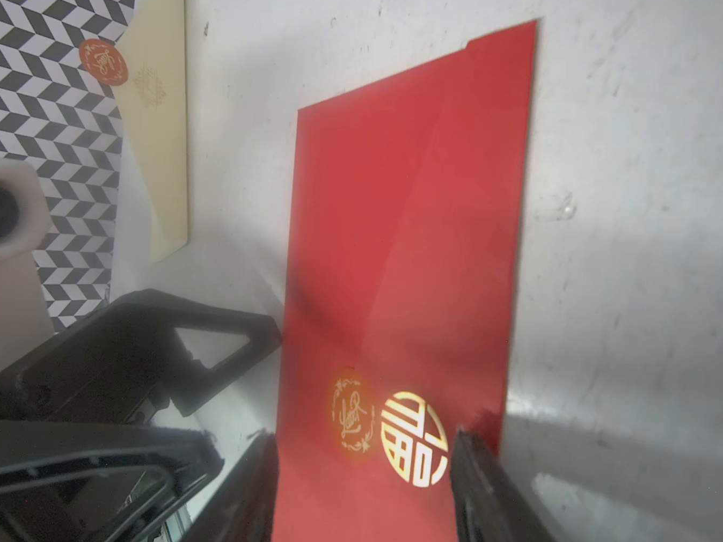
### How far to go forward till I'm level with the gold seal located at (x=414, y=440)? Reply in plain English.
Only counting the approach direction, the gold seal located at (x=414, y=440) is forward of the fingertip plane by 1.1cm.

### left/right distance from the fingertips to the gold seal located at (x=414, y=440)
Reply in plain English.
Laterally, the gold seal located at (x=414, y=440) lies away from the gripper tips by 2.1cm to the right.

